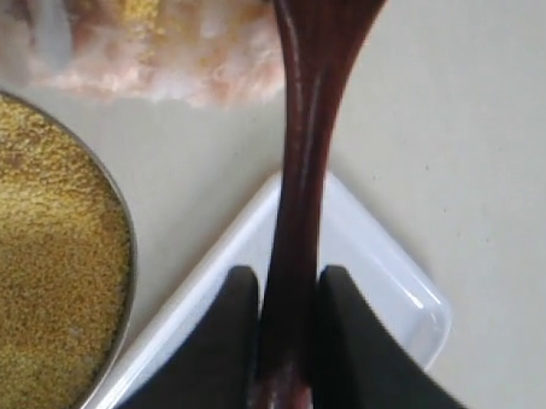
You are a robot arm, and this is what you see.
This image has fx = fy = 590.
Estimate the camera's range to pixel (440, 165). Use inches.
Around 15.1 in
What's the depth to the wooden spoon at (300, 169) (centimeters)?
Around 10.4 cm
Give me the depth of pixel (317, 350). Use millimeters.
Around 109 mm
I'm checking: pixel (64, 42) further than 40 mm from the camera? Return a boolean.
True
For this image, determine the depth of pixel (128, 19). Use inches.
Around 4.5 in
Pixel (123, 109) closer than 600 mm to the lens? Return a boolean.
True
